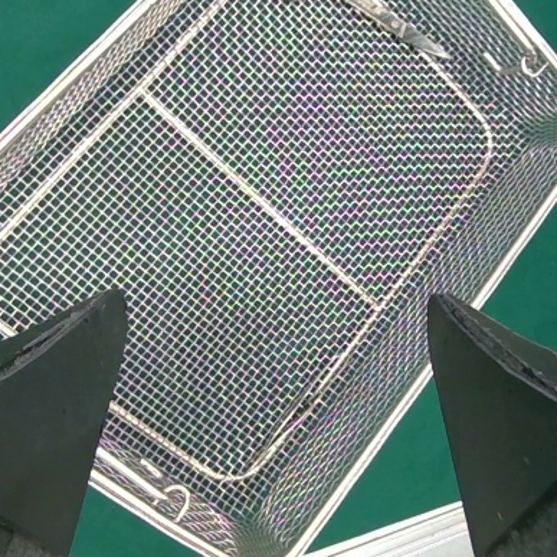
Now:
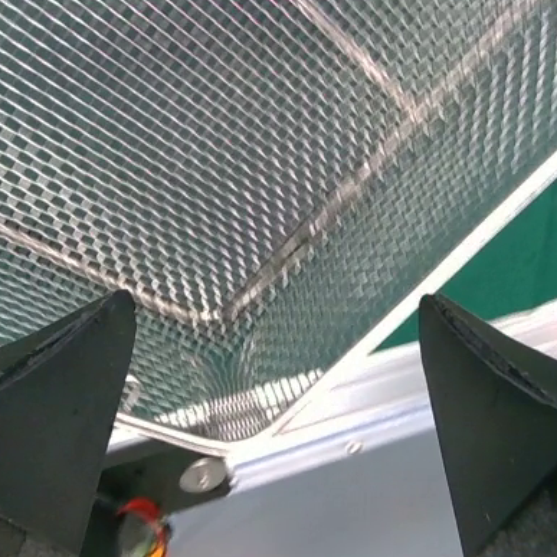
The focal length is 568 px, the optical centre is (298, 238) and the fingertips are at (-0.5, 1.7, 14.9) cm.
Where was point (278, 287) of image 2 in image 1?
[286, 449]
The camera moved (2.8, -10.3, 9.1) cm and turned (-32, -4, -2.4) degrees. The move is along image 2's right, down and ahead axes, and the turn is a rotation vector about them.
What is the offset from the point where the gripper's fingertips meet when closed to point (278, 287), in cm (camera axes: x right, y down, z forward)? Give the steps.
Match in image 1: (286, 449)
Lens distortion: small
Without the rotation = (286, 449) rotated by (32, 4, 2.4) degrees = (325, 121)
Disparity in y = 121 - 287 = -166 px
Pixels from centre = 121 - 238 = -117 px
Depth = (focal length * move down - pixels from centre * move ahead) / disparity = (568 * (-10.3) - (-117) * 9.1) / (-166) = (-5850.4 - (-1064.7)) / (-166) = -4785.7 / (-166) = 28.8 cm
Right of the camera = (x - centre x) * depth / focal length = (278 - 298) * 28.8 / 568 = -1.0 cm
Down from the camera = (y - centre y) * depth / focal length = (287 - 238) * 28.8 / 568 = 2.5 cm
From the fingertips = (right, down, depth) - fingertips = (-1.0, 2.5, 28.8) - (-0.5, 1.7, 14.9) = (-0.5, 0.8, 13.9) cm
Between the fingers? no
